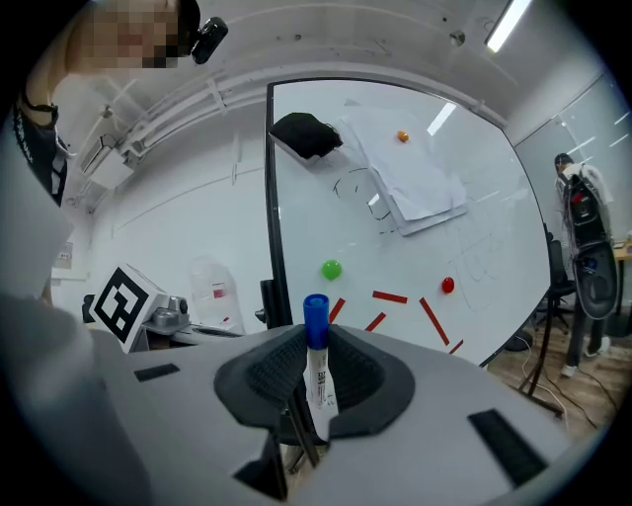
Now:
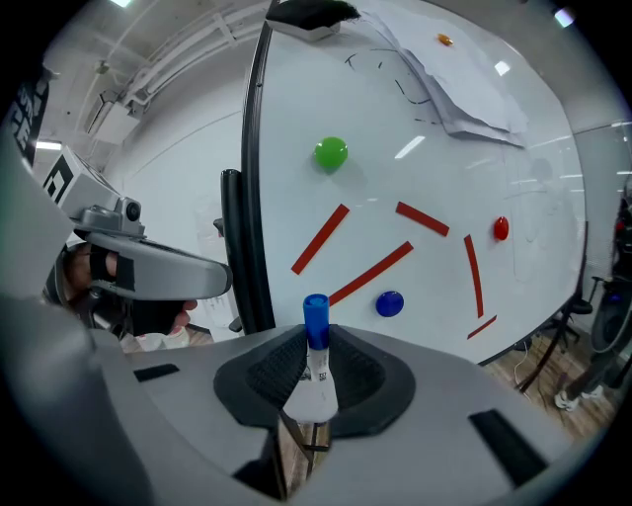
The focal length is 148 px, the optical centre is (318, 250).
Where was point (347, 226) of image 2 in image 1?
[344, 311]
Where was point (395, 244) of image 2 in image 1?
[374, 315]
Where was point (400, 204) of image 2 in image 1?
[374, 291]
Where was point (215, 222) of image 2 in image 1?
[256, 313]
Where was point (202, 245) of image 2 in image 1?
[198, 304]
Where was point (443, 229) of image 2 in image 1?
[404, 299]
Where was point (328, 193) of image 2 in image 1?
[332, 292]
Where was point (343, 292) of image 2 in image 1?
hidden
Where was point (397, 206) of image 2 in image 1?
[373, 293]
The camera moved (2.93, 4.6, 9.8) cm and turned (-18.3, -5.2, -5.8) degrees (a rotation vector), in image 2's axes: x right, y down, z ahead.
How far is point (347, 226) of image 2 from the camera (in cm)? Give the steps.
Same point in image 1: (344, 311)
Lens distortion: small
With the camera's turn undone = (344, 311) rotated by (18.3, 5.2, 5.8) degrees = (352, 264)
Parallax in y = 264 − 226 = 38 px
Pixels from centre = 264 − 250 = 14 px
Depth = (focal length × move down − pixels from centre × move ahead) ÷ parallax = (148 × 4.6 − 14 × 9.8) ÷ 38 = (680.8 − 137.2) ÷ 38 = 543.6 ÷ 38 = 14.3 cm
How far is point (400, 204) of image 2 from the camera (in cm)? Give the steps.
Same point in image 1: (374, 291)
Lens distortion: too large to triangulate
Depth by eye ≈ 12.6 cm
